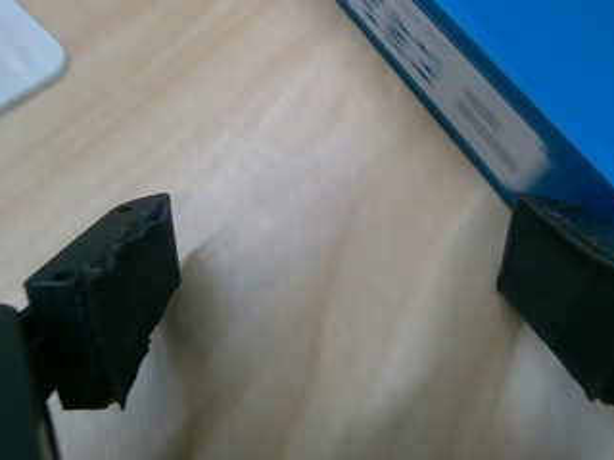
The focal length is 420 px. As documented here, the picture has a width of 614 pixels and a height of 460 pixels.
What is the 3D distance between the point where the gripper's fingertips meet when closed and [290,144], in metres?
0.035

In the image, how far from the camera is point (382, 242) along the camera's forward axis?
0.105 m

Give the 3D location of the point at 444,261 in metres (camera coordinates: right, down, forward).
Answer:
(0.034, 0.008, 0.103)

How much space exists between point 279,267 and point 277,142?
0.037 meters

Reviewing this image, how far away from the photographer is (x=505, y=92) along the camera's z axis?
9.1 centimetres

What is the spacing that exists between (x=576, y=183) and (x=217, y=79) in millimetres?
100

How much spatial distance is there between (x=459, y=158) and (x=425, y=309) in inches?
1.78

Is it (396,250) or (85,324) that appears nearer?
(85,324)

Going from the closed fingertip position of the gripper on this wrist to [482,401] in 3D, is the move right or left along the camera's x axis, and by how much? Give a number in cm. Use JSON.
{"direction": "right", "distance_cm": 2.7}

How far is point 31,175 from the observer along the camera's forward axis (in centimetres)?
11.3

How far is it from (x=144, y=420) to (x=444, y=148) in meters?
0.101

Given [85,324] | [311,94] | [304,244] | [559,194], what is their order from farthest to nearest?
1. [311,94]
2. [304,244]
3. [559,194]
4. [85,324]

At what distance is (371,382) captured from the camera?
91 mm

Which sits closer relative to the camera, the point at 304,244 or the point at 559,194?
the point at 559,194

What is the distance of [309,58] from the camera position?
0.131 m

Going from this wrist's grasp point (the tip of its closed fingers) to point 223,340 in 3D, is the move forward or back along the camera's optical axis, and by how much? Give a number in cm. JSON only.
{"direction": "back", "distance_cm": 1.9}

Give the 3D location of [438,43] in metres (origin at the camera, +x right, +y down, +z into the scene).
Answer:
(0.033, -0.047, 0.103)

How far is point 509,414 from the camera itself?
88 mm

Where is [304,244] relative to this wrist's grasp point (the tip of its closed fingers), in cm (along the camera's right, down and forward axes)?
(-1.2, -0.4, -0.9)

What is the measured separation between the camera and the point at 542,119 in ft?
0.280

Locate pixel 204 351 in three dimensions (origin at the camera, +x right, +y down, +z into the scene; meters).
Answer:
(-0.023, 0.027, 0.093)

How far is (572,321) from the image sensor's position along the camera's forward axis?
71 mm

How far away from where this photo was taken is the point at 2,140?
0.117 m

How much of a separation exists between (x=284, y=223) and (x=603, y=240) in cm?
6.7

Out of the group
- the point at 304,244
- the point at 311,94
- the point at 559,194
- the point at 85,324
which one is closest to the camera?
the point at 85,324

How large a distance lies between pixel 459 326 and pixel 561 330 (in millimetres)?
24

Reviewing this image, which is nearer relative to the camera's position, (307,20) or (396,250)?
(396,250)
